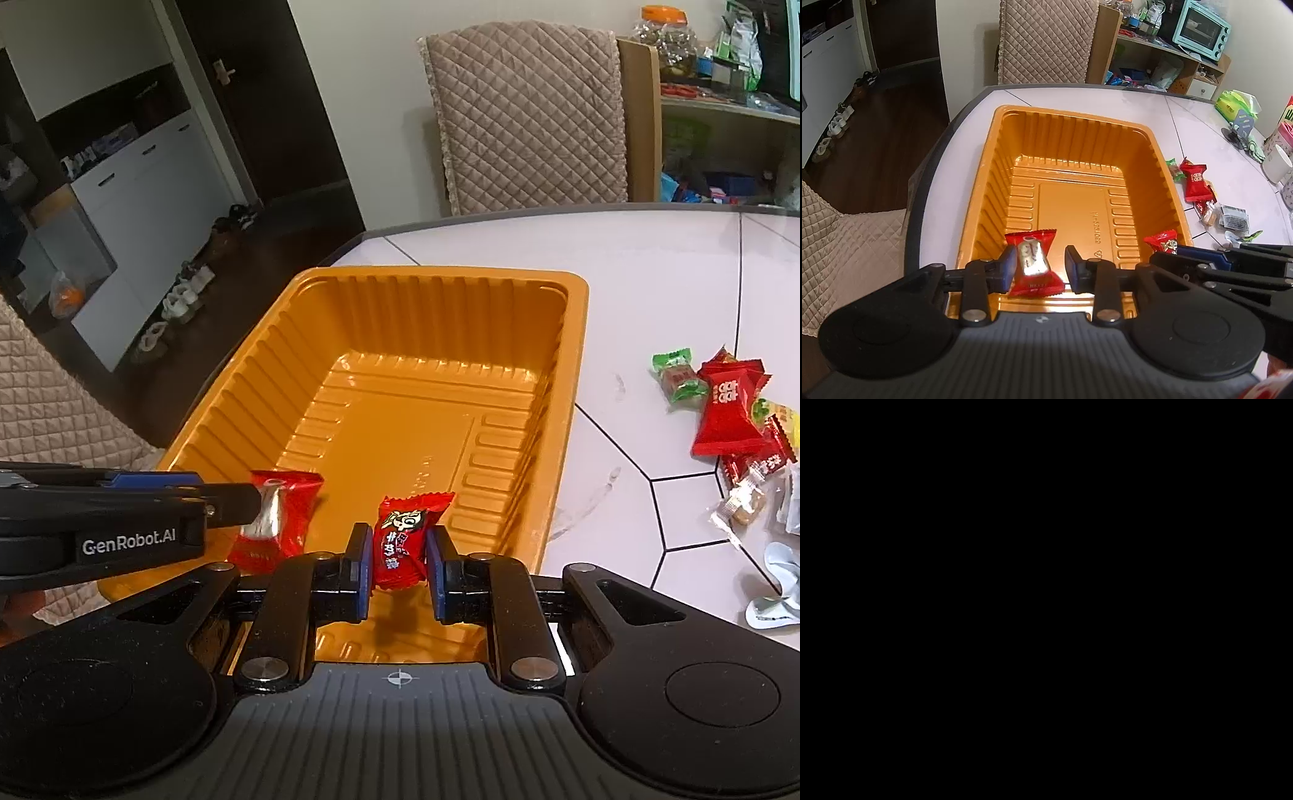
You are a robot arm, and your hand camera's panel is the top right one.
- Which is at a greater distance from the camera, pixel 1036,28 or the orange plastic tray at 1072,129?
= pixel 1036,28
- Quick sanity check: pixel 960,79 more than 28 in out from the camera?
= Yes.
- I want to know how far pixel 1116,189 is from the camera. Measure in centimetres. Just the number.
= 30.2
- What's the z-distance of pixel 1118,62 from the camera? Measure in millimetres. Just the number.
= 1201
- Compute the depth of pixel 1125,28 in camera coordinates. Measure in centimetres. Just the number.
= 83.1
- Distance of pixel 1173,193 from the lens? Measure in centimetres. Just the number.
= 22.4
